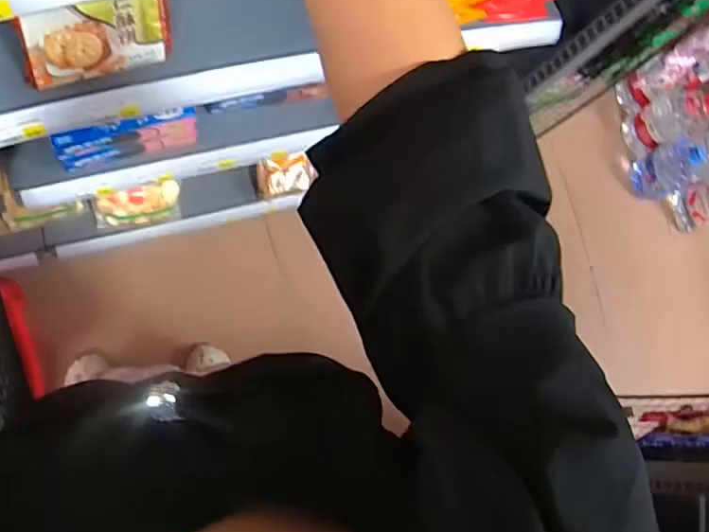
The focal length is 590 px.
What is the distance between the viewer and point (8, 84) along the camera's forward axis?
0.567 meters

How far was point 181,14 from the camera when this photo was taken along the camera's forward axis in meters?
0.627

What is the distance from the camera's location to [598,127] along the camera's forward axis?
2.000 m

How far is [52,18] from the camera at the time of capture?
50.3cm

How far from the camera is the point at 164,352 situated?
130.9 cm

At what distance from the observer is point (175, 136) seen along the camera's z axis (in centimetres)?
85.9

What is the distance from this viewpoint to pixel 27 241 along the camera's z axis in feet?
3.719

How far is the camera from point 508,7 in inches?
31.87

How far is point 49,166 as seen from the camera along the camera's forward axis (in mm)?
802
